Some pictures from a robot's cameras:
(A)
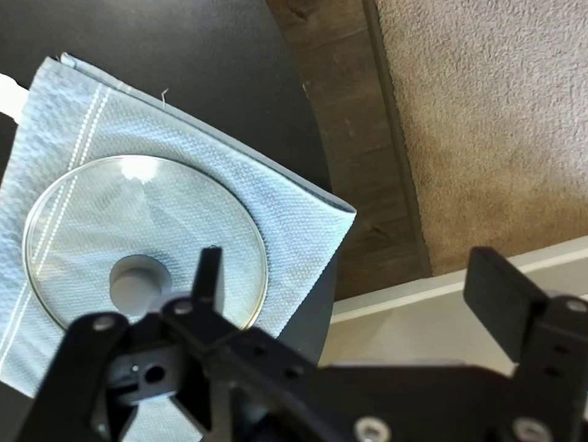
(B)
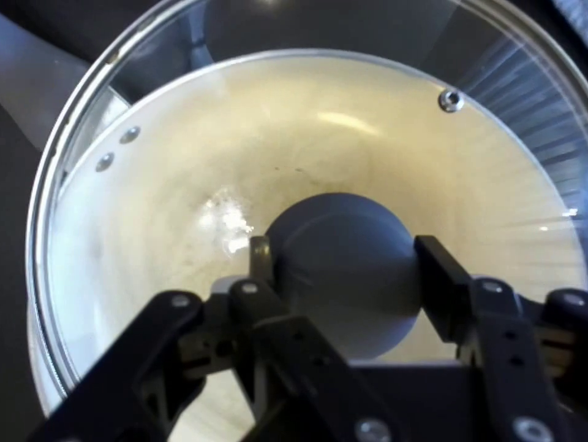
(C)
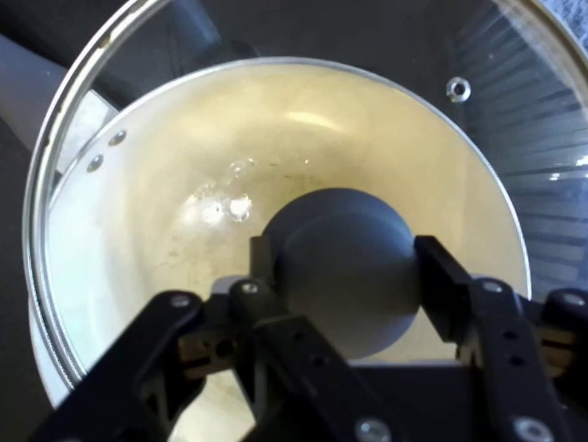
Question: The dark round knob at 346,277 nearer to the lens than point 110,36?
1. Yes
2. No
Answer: 1.

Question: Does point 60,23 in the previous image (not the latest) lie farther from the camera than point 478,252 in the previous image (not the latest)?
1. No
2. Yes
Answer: 2.

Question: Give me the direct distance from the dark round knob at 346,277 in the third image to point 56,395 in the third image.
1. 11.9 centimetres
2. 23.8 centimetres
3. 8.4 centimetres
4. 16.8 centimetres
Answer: 4.

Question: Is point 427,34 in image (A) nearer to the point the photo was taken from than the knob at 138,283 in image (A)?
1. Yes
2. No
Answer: 2.

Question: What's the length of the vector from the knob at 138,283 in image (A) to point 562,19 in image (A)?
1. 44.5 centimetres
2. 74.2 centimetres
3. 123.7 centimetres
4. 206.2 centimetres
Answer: 3.

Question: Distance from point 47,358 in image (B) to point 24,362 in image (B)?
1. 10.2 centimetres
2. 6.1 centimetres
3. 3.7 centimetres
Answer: 1.

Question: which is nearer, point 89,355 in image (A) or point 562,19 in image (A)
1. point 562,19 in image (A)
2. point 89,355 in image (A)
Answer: 2.

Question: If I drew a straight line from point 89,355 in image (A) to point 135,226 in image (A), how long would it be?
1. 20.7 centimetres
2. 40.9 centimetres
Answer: 2.

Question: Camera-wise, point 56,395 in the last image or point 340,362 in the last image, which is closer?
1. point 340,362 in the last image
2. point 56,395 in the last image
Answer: 1.

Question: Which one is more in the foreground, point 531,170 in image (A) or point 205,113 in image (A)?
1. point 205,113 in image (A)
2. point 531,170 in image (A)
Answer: 1.

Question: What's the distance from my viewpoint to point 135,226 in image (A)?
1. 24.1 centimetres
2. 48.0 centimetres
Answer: 2.

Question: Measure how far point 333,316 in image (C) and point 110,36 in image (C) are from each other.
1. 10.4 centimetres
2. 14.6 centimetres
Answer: 2.

